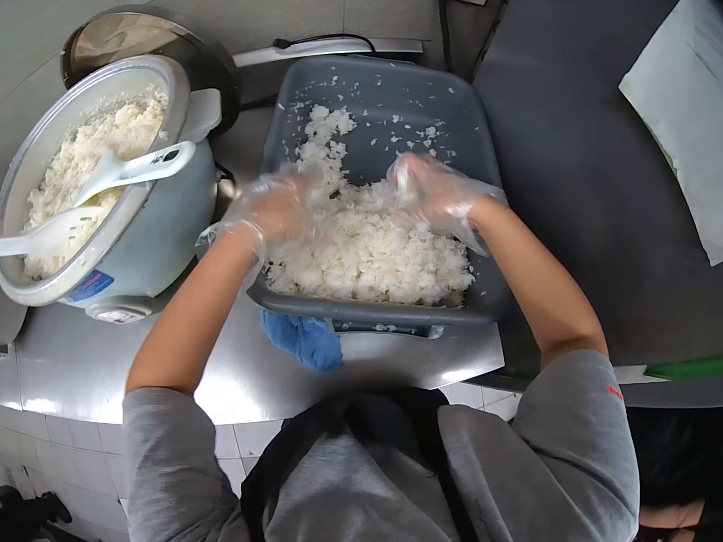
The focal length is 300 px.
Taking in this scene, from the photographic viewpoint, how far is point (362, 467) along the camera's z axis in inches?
8.62

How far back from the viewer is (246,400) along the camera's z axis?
0.46 meters

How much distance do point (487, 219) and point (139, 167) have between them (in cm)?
36.7

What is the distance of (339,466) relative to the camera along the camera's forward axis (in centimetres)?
22.2

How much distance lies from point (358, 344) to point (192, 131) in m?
0.41

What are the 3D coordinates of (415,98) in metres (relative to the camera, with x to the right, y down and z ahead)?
(0.123, -0.371, 0.569)

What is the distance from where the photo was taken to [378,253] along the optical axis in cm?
44.6

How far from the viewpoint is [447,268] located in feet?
1.53

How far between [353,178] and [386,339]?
306 mm

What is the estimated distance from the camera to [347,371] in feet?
1.56

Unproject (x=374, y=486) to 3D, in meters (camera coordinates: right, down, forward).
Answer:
(0.014, 0.175, 0.200)

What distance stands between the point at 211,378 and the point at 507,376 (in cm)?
61.5

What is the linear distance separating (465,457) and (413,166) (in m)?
0.32

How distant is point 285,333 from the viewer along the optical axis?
44.2 cm

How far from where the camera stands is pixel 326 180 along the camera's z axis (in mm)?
537

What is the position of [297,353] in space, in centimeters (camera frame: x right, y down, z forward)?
(-9.6, 12.7, 44.2)

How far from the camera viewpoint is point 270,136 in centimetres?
41.5
